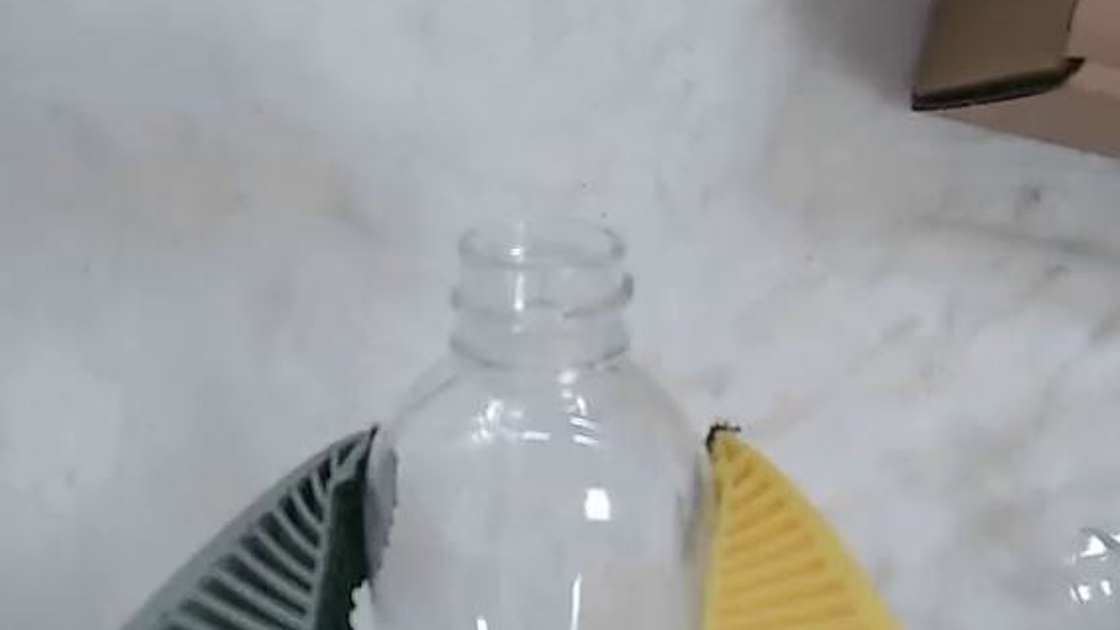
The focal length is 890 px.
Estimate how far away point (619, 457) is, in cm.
11.3
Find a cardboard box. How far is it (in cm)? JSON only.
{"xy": [1022, 58], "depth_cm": 14.3}
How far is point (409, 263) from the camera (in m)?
0.190
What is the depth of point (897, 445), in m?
0.193
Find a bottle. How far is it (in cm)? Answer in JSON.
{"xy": [498, 516], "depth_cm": 11.2}
